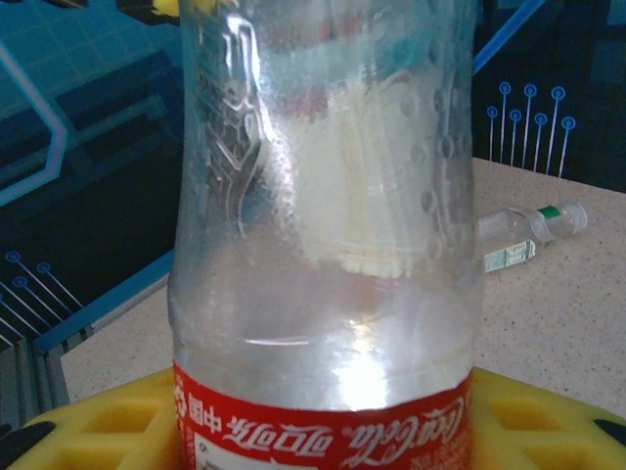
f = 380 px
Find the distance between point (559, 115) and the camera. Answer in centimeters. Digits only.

51.2

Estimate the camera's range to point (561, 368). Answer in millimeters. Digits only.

357

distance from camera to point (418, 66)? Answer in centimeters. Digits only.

6.0

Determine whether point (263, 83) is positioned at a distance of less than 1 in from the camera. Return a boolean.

False

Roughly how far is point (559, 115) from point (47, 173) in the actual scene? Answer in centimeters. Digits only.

72.7

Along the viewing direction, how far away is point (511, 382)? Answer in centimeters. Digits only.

7.7

